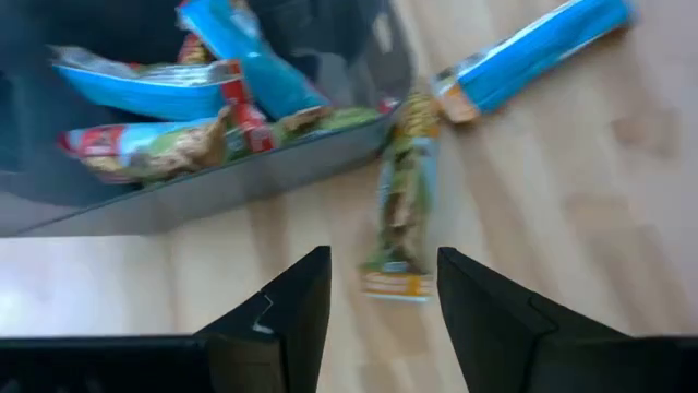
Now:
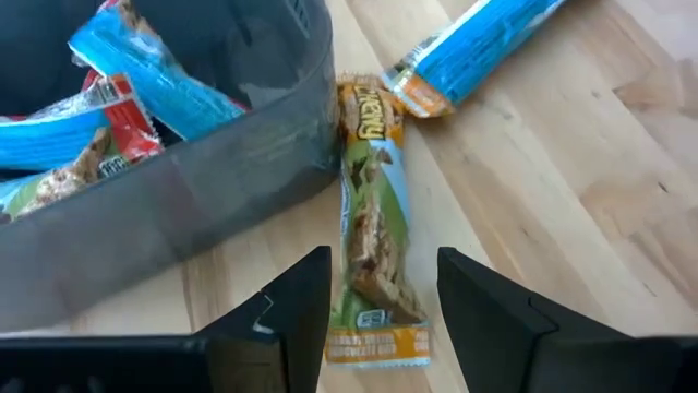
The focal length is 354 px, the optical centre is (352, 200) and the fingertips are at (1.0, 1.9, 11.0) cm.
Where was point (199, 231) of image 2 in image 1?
[270, 187]
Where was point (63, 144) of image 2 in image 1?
[185, 104]
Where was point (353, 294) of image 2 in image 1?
[385, 248]
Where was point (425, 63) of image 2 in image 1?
[468, 77]
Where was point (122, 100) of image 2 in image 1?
[234, 79]
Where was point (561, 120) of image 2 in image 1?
[561, 142]
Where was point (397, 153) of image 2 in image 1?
[432, 148]
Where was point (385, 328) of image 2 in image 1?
[402, 274]
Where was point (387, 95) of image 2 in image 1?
[432, 98]
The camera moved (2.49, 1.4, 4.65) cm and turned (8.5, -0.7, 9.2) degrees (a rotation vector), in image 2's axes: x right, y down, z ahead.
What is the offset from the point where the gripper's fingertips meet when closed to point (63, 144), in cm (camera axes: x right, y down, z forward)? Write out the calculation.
Same point in image 1: (185, 104)
Lens distortion: small
With the camera's turn undone = (185, 104) rotated by (-8.5, 0.7, -9.2) degrees = (185, 185)
Shift in x = 185 - 63 = 122 px
Pixels from centre = 185 - 352 = -167 px
Depth = (focal length × move right - pixels from centre × move ahead) / shift = (354 × 2.49 - (-167) × 4.65) / 122 = (881.46 - (-776.55)) / 122 = 1658.01 / 122 = 13.6 cm
Right of the camera = (x - centre x) × depth / focal length = (63 - 352) × 13.6 / 354 = -11.1 cm
Down from the camera = (y - centre y) × depth / focal length = (144 - 200) × 13.6 / 354 = -2.2 cm
Offset = (right, down, depth) - fingertips = (-11.1, -2.2, 13.6) - (1.0, 1.9, 11.0) = (-12.1, -4.1, 2.6) cm
Would the fingertips close on that exact spot? no
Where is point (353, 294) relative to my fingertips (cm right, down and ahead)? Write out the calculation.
Same point in image 1: (385, 248)
Lens distortion: small
With the camera's turn undone = (385, 248) rotated by (-8.5, 0.7, -9.2) degrees = (402, 296)
Shift in x = 402 - 353 = 49 px
Pixels from centre = 402 - 352 = 50 px
Depth = (focal length × move right - pixels from centre × move ahead) / shift = (354 × 2.49 - 50 × 4.65) / 49 = (881.46 - 232.5) / 49 = 648.96 / 49 = 13.2 cm
Right of the camera = (x - centre x) × depth / focal length = (353 - 352) × 13.2 / 354 = 0.0 cm
Down from the camera = (y - centre y) × depth / focal length = (294 - 200) × 13.2 / 354 = 3.5 cm
Offset = (right, down, depth) - fingertips = (0.0, 3.5, 13.2) - (1.0, 1.9, 11.0) = (-1.0, 1.6, 2.2) cm
Would the fingertips close on that exact spot? no
